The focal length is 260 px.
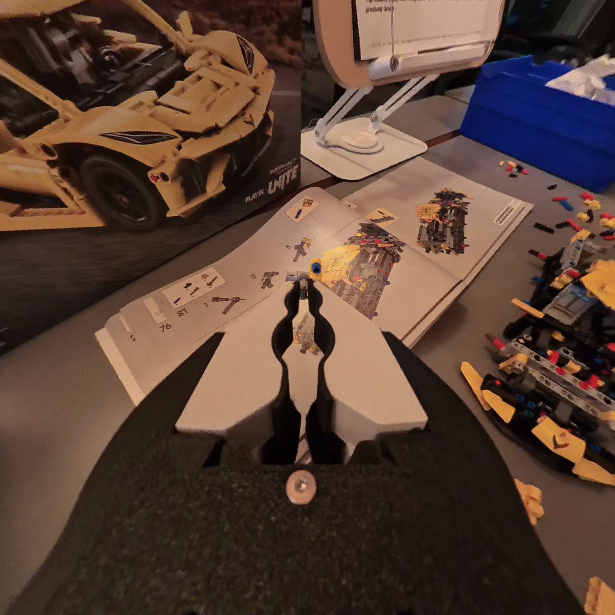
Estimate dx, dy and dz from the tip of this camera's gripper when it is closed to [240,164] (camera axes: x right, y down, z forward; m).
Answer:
(-0.070, -0.135, 0.117)

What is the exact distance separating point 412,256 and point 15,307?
31.9 centimetres

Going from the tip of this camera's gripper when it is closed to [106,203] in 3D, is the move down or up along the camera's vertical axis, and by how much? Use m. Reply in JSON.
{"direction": "up", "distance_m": 0.064}

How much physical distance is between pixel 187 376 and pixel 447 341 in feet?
0.753

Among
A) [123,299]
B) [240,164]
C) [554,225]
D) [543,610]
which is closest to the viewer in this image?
[543,610]

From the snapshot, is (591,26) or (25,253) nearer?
(25,253)

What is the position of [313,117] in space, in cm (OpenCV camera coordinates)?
(5.2, -158.7, 215.0)

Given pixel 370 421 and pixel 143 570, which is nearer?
pixel 143 570

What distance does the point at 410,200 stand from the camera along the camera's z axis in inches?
14.44

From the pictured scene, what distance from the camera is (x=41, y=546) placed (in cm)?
14.0

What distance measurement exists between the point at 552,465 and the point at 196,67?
386 mm

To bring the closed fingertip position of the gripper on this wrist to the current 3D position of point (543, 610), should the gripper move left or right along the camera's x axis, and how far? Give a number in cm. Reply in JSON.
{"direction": "right", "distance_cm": 3.4}

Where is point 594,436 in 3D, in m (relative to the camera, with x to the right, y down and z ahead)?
(0.195, 0.088, 0.175)

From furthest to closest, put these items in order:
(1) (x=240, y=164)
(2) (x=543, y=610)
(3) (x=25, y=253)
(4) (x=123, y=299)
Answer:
(1) (x=240, y=164), (4) (x=123, y=299), (3) (x=25, y=253), (2) (x=543, y=610)

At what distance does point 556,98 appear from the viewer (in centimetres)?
39.7

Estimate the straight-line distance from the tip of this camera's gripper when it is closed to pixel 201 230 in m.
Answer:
0.182

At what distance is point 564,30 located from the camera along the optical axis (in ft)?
14.853

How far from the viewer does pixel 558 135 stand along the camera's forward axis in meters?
0.418

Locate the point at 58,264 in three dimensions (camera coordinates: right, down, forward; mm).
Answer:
(-187, -32, 193)

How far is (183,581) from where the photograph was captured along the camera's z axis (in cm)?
3.9

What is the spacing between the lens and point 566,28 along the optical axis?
14.791ft

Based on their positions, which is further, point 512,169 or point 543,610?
point 512,169

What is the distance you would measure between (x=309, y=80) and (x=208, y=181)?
326.4cm

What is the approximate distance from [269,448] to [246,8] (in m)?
0.330

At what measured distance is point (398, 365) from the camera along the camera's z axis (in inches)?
3.22

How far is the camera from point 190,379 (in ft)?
0.251

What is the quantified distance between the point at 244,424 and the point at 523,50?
193.3 cm
